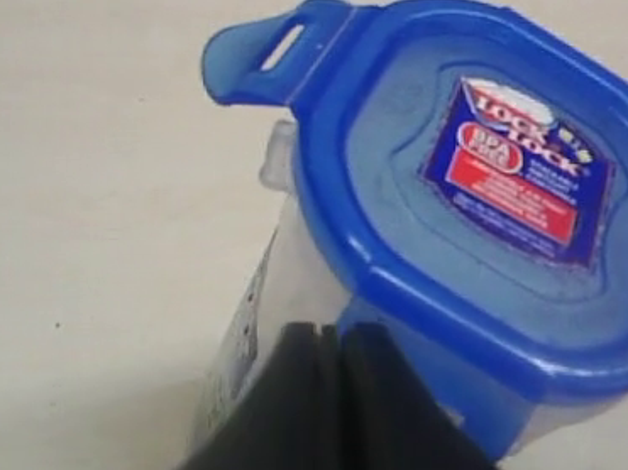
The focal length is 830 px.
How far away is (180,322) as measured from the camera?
1.046ft

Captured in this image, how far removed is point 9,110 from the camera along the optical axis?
34.7 cm

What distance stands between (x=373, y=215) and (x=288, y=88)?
33mm

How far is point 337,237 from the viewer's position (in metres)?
0.141

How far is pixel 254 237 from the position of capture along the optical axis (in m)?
0.349

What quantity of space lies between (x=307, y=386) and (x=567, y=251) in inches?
2.97

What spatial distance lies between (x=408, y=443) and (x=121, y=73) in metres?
0.320

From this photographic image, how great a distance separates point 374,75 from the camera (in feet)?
0.539

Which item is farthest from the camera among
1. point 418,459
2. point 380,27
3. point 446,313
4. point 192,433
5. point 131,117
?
point 131,117

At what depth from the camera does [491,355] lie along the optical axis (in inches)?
5.48

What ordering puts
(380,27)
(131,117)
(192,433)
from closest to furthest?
(380,27) < (192,433) < (131,117)

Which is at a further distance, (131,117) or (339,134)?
(131,117)

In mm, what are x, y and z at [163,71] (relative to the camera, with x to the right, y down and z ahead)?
(-69, -75, 383)

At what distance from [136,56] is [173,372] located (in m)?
0.155

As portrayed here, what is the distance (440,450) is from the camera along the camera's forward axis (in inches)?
3.30

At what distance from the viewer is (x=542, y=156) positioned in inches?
6.53

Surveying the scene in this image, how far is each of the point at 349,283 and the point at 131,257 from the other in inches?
7.93

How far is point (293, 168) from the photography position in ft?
0.497

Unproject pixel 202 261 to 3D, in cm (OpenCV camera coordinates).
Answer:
(-4.5, 1.0, 33.6)

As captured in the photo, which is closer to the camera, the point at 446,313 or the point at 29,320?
the point at 446,313

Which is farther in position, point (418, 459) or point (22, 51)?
point (22, 51)

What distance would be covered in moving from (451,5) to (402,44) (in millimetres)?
20

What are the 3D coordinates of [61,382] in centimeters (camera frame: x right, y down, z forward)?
(-8.6, 5.1, 29.4)
